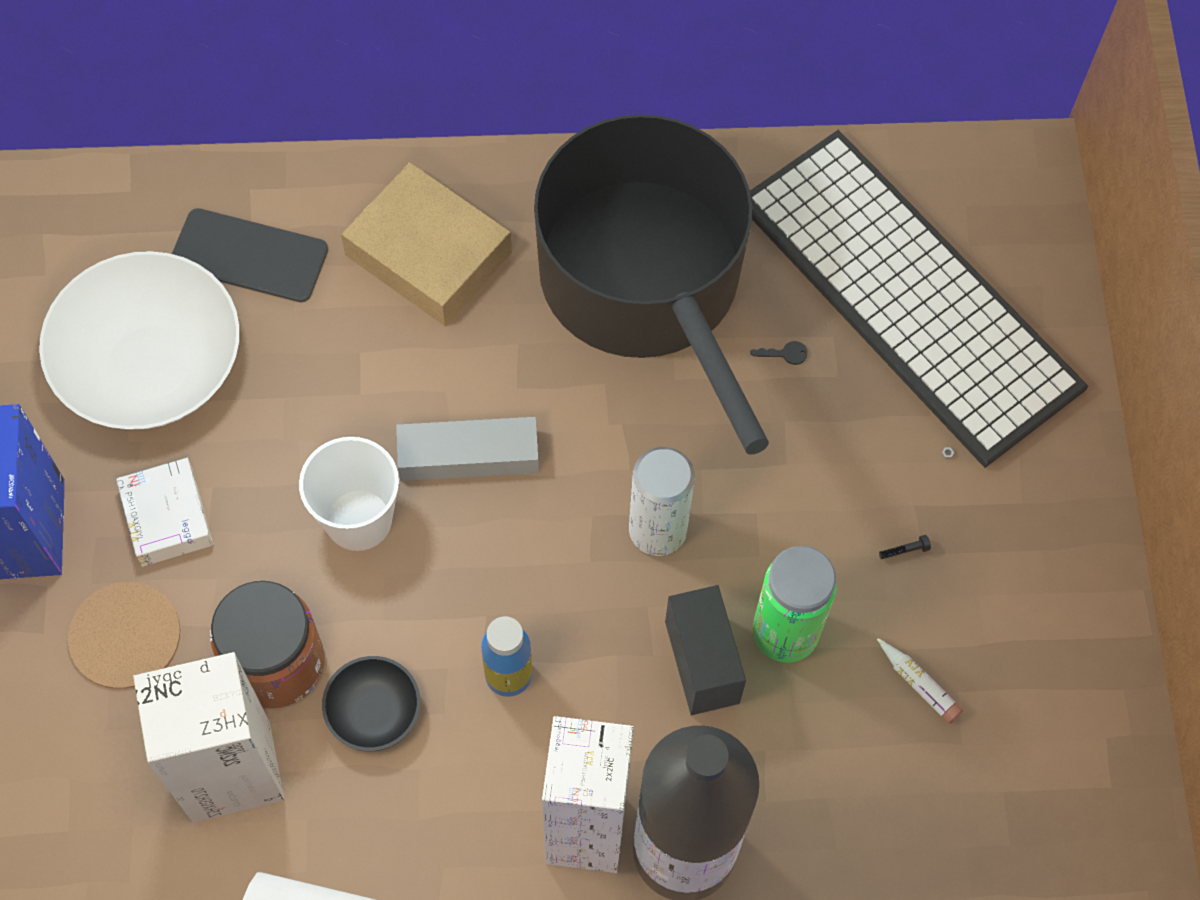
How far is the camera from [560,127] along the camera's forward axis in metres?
2.898

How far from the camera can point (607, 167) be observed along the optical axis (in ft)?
6.330

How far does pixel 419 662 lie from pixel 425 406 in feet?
0.820

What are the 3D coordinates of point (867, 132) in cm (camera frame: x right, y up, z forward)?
(26.8, 31.8, 199.4)

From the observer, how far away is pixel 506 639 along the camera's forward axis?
1658mm

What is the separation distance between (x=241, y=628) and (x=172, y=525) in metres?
0.164

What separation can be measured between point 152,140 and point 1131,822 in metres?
1.777

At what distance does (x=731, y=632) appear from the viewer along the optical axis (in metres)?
1.707

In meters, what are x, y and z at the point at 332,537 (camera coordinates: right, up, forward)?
(-0.239, -0.078, 1.784)

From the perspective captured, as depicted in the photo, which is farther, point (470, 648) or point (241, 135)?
point (241, 135)

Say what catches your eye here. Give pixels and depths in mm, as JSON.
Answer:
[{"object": "box", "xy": [586, 793], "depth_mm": 1489}, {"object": "block", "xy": [467, 448], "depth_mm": 1816}]

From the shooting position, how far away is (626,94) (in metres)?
2.922

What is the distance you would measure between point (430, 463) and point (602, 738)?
398mm

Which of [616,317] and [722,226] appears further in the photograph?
[722,226]

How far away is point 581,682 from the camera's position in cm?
176.1

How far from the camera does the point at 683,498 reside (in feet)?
5.557

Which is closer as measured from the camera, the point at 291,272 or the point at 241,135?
the point at 291,272

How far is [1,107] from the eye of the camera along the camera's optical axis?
2898mm
